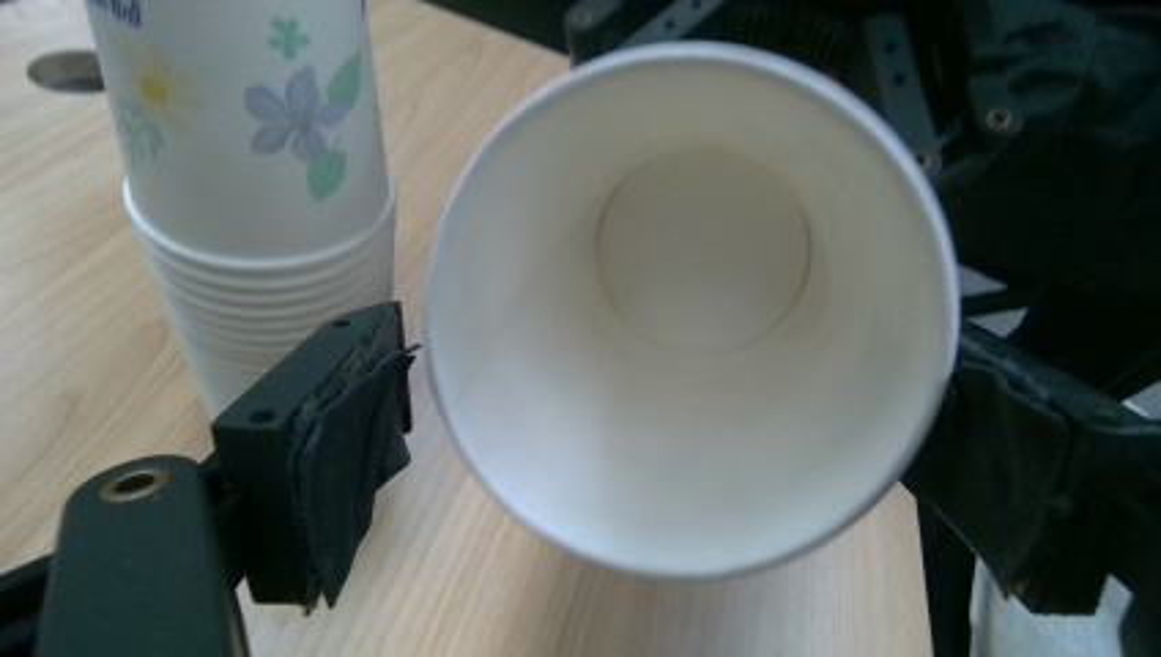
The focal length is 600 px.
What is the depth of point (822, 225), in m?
0.122
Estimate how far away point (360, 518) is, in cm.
8.4
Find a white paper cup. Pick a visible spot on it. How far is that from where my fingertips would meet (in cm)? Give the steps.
Where the fingertips would meet: at (633, 339), depth ≈ 11.2 cm
White paper cup: at (691, 321), depth ≈ 14.3 cm
Forward = object depth - fingertip depth = 14.3 - 11.2 = 3.1 cm
Right of the fingertips ≈ 1.7 cm
Down from the fingertips ≈ -0.4 cm
Distance = √(forward² + right² + down²) = √(3.1² + 1.7² + (-0.4)²) = 3.6 cm
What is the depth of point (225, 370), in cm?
19.0
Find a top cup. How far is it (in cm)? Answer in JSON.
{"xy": [239, 78], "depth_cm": 12.8}
